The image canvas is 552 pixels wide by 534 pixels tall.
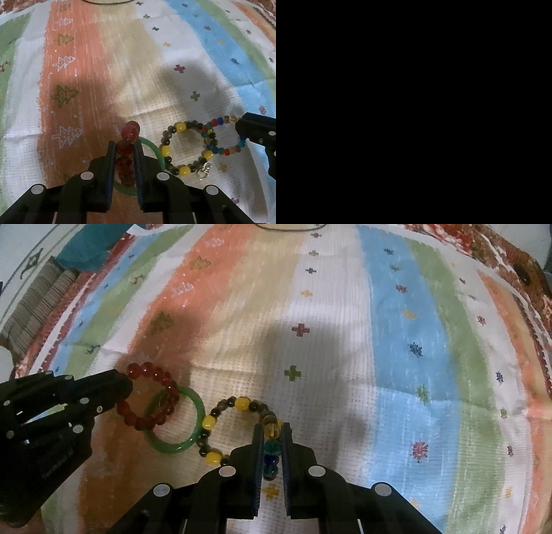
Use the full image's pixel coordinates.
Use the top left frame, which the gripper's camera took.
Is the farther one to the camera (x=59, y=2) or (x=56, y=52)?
(x=59, y=2)

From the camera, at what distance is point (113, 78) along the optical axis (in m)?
0.238

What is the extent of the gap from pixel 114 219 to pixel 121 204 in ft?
0.063

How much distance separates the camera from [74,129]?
0.195 m

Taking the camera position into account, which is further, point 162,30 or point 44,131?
point 162,30

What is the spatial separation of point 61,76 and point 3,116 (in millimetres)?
119

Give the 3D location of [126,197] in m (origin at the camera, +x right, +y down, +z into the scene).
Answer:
(-0.012, 0.097, 0.166)

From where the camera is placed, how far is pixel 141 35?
28.7cm

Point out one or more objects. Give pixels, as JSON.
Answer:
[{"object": "red bead bracelet", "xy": [127, 143]}]

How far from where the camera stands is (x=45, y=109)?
202 mm

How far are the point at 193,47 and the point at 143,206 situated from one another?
29.7cm

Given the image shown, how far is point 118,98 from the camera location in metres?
0.223

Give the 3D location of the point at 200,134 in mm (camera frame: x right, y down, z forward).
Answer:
(86, 31, 209)

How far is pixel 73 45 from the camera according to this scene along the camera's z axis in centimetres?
26.2

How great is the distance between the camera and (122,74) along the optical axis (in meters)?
0.242

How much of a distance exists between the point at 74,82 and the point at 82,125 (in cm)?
7.3

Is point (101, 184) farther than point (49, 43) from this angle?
No

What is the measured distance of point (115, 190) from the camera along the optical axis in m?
0.168
